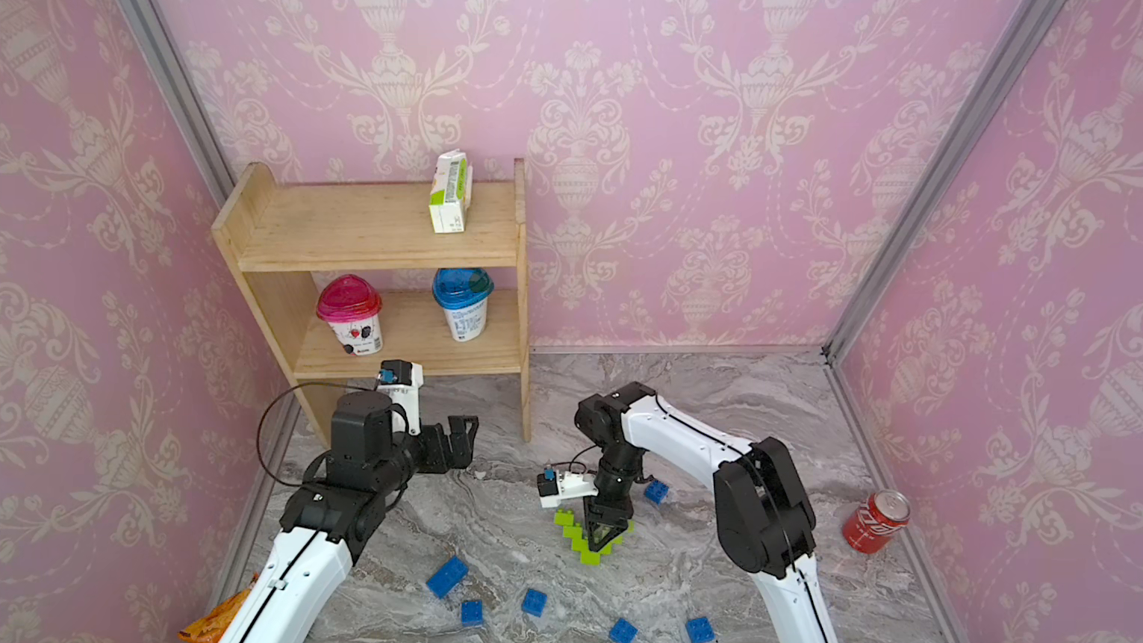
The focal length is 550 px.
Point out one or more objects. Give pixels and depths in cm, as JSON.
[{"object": "pink lid yogurt cup", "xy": [351, 303], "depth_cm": 84.7}, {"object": "blue small lego", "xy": [534, 602], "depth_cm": 86.3}, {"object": "blue lid yogurt cup", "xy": [465, 292], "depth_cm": 87.8}, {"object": "blue small lego", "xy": [701, 632], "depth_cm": 83.5}, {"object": "blue small lego", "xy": [623, 632], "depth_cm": 83.4}, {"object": "blue large lego", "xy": [453, 570], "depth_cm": 90.0}]
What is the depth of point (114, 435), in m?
0.727
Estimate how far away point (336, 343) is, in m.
0.899
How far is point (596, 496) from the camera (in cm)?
84.2
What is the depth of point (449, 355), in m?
0.933
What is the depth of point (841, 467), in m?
1.042
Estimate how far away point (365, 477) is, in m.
0.580
